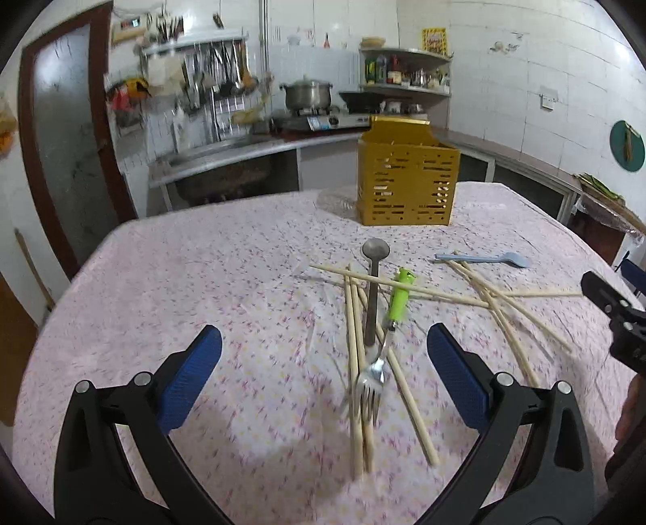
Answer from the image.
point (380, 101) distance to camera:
131.6 cm.
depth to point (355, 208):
42.9 cm.
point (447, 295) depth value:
24.3 cm.
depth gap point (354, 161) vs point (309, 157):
21.2 cm.
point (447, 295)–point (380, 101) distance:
149.7 cm.
